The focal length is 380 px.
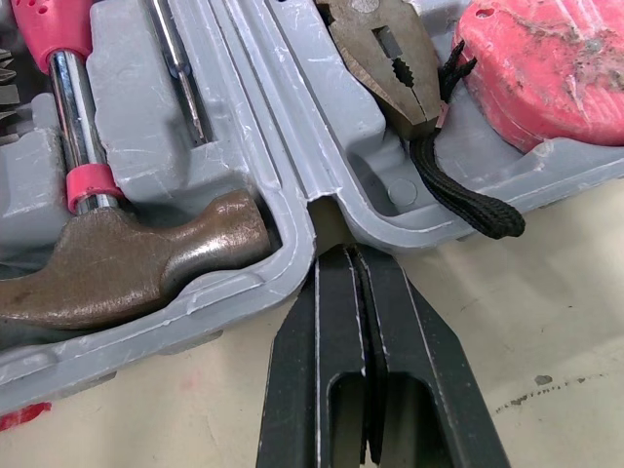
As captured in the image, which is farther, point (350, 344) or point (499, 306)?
point (499, 306)

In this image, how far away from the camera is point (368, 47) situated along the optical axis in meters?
0.105

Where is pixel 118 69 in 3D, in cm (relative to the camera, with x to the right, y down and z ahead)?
(-5.4, -4.6, 10.6)

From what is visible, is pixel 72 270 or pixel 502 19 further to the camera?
pixel 502 19

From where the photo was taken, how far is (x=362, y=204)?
8.7 centimetres

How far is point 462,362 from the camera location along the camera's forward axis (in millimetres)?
61

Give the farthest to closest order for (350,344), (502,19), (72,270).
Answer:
(502,19) → (72,270) → (350,344)

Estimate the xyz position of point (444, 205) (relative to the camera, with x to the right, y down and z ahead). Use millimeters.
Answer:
(29, -7, 85)

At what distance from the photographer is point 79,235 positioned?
8.6cm

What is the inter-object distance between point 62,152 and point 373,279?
3.40 inches

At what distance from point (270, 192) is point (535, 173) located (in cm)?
6.3

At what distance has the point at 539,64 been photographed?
97 millimetres

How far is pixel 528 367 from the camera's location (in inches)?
3.56

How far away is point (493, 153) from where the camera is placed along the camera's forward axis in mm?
103

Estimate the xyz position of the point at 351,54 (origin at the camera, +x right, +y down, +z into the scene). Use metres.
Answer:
(0.011, -0.050, 0.105)

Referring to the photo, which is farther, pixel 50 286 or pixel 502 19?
pixel 502 19

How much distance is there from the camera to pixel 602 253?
0.097m

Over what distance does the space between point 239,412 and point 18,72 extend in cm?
11.6

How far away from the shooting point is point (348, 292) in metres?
0.075

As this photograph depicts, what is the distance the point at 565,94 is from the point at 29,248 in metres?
0.139

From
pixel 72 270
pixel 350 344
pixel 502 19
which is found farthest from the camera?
pixel 502 19

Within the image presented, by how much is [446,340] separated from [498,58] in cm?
7.7

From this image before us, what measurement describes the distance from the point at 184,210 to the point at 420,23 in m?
0.083
